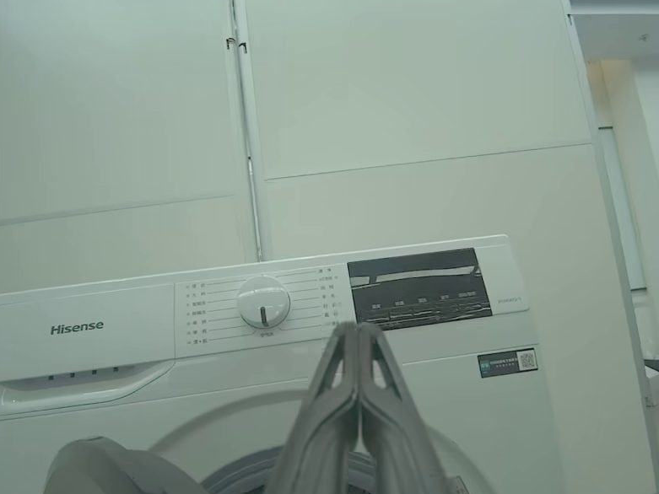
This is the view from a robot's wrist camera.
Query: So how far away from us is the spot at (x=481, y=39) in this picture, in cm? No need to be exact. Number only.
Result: 112
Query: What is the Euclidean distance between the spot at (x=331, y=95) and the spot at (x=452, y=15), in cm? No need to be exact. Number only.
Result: 40
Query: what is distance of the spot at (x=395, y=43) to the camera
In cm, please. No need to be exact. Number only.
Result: 112
